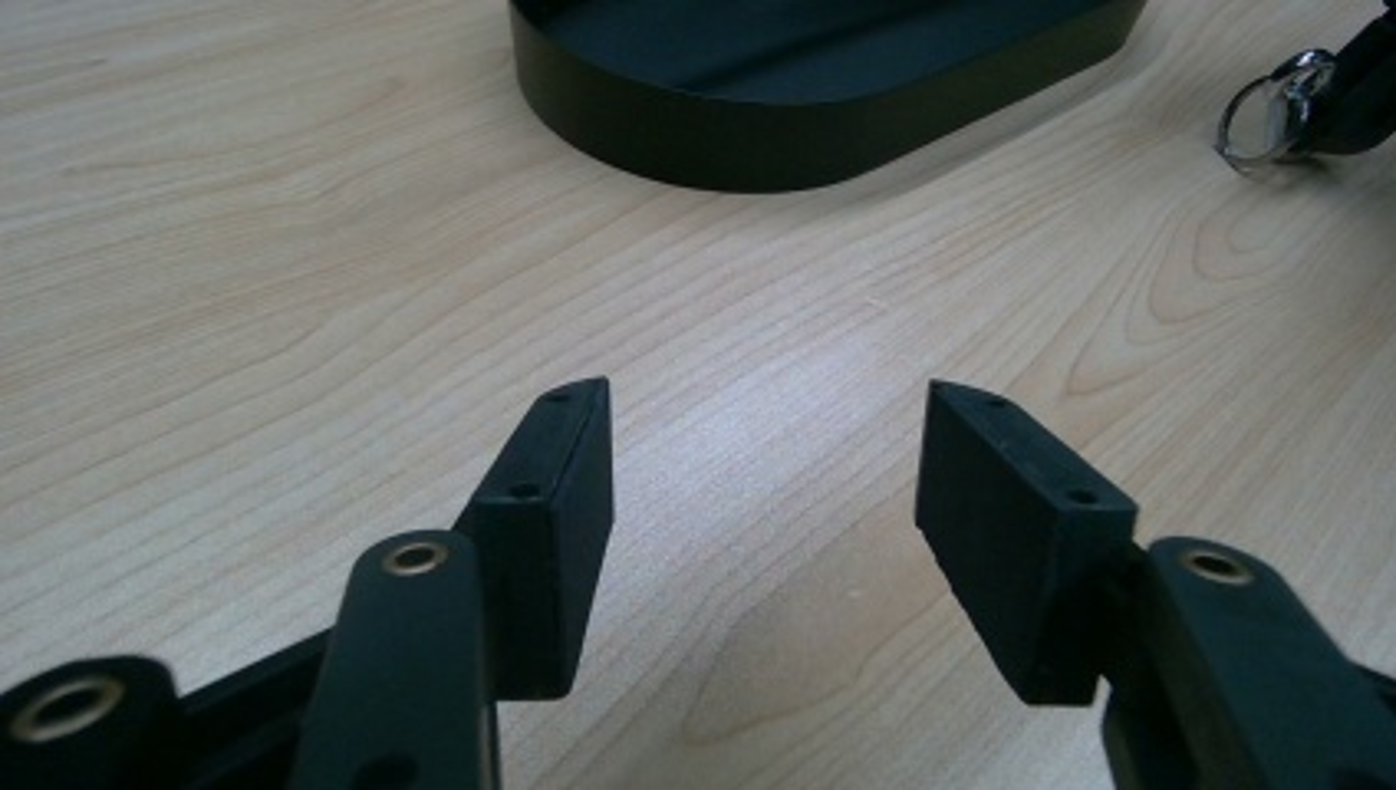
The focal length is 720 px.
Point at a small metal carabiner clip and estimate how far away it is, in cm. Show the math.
Position in the image: (1265, 120)
Edge pixels: (1251, 166), (1291, 58)
Span in pixels = sqrt((1291 - 1251)**2 + (166 - 58)**2) = 115 px
Real span ~ 3.9 cm
Depth = focal length * real span / span in pixels = 720 * 3.9 / 115 = 24.4 cm
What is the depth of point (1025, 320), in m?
0.20
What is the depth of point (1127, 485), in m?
0.17
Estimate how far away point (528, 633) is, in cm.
7.6
